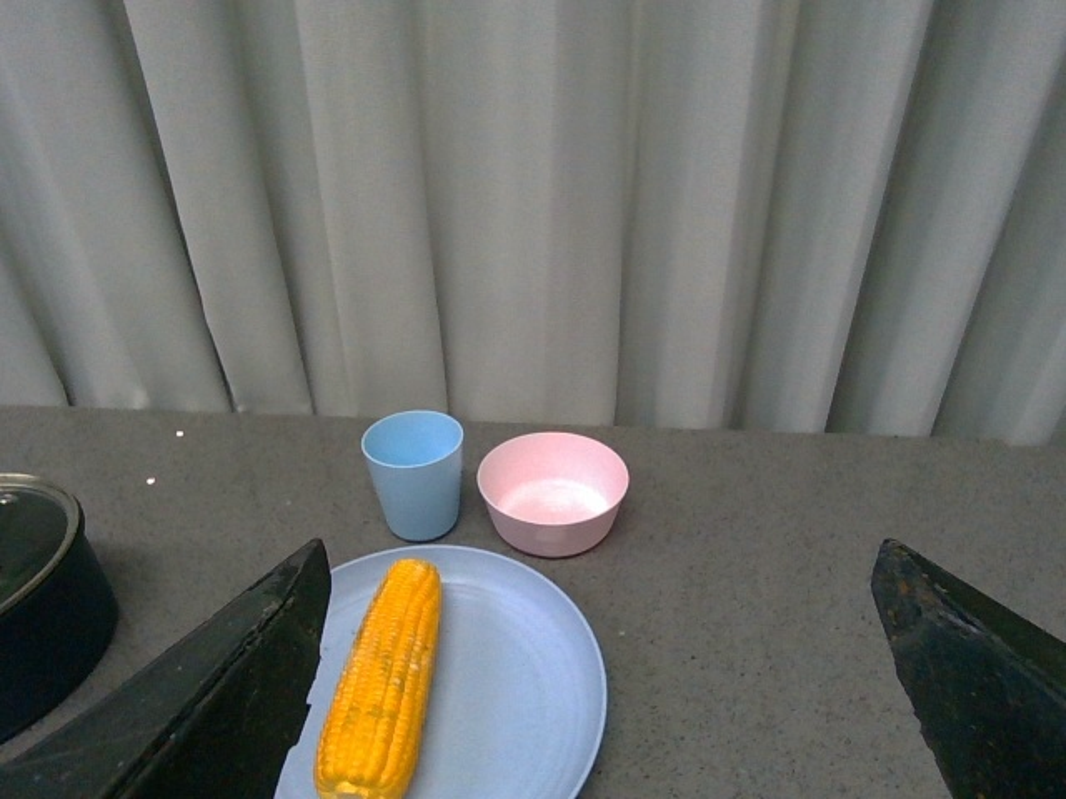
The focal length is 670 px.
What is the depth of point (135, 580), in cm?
49.8
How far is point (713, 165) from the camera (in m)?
0.546
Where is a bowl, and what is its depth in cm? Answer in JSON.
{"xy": [553, 490], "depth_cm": 57.8}
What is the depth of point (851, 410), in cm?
69.1
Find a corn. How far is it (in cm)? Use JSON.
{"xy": [380, 679], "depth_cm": 35.8}
